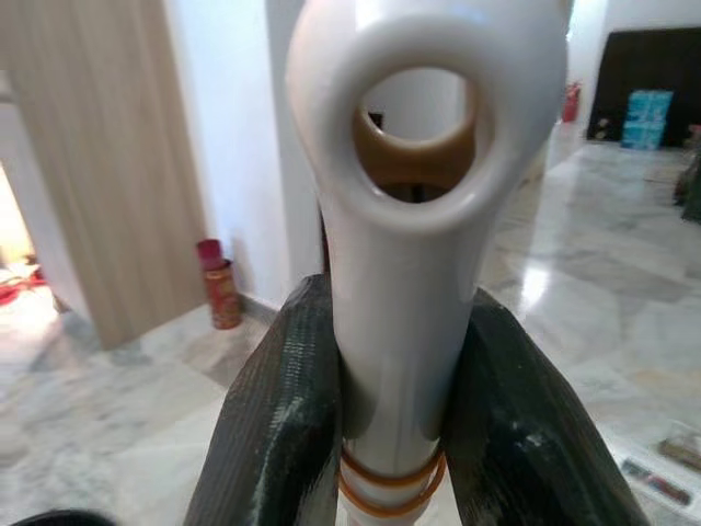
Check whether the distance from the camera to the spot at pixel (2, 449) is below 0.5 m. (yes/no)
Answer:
no
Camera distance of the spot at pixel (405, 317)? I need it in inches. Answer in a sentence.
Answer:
Looking through the camera, the spot at pixel (405, 317) is about 2 in away.
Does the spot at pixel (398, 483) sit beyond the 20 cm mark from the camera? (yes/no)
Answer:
no
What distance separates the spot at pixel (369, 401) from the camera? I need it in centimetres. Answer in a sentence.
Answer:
The camera is separated from the spot at pixel (369, 401) by 7 cm.
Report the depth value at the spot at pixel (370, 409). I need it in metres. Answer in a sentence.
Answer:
The z-distance from the camera to the spot at pixel (370, 409) is 0.07 m.
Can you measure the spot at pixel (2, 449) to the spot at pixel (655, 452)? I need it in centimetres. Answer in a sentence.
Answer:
Measured in 3D, the distance from the spot at pixel (2, 449) to the spot at pixel (655, 452) is 149 cm.
